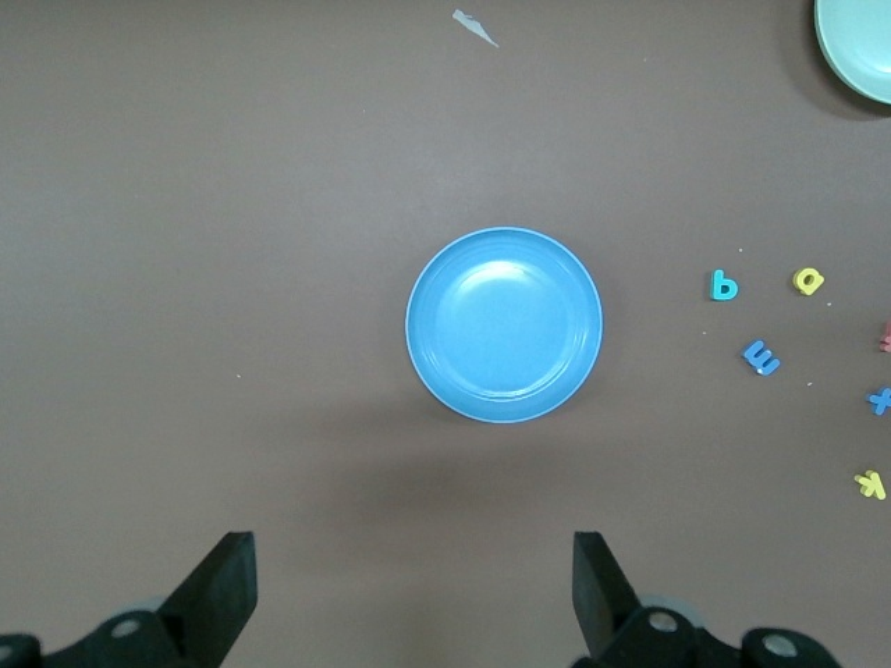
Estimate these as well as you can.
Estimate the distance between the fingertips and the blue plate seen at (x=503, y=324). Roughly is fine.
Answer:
41 cm
